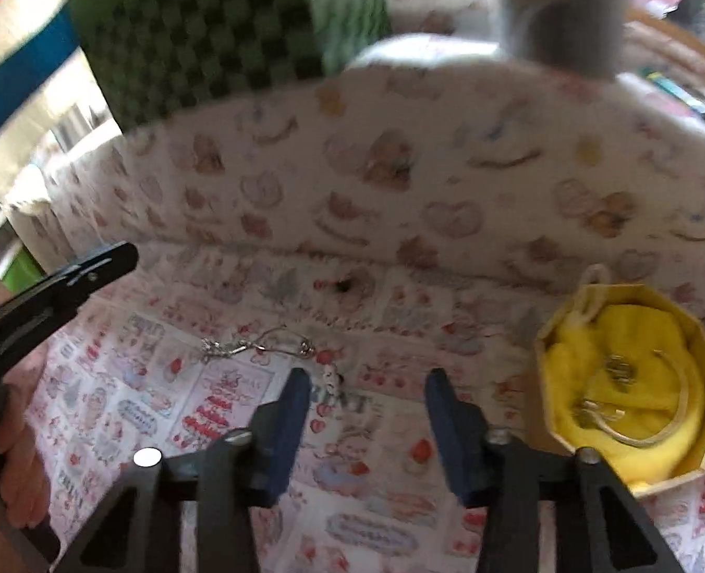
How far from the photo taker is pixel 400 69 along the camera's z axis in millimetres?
123

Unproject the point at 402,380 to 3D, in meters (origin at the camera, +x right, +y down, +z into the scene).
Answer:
(0.028, 0.053, 0.173)

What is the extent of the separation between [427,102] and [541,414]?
15.6 cm

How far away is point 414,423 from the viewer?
155 millimetres

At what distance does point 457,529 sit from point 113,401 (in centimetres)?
25.0

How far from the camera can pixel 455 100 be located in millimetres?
126

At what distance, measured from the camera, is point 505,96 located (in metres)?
0.115

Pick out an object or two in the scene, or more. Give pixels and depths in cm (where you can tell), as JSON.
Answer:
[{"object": "clasp", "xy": [256, 346], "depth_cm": 20.5}, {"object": "small white charm", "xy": [333, 377], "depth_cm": 18.2}, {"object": "bangle", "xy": [678, 411]}]

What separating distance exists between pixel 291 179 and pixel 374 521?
0.668 feet

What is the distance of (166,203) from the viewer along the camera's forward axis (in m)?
0.257

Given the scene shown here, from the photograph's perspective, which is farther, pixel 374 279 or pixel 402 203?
pixel 374 279

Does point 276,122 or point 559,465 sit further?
point 276,122

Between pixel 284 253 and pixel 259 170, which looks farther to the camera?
pixel 284 253

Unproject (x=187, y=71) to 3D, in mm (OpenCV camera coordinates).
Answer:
(-89, -114, 125)

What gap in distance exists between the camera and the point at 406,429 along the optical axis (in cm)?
15.3

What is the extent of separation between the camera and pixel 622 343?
13.4cm

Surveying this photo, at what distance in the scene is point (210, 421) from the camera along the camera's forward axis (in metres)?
0.173

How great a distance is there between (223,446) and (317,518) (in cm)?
9.4
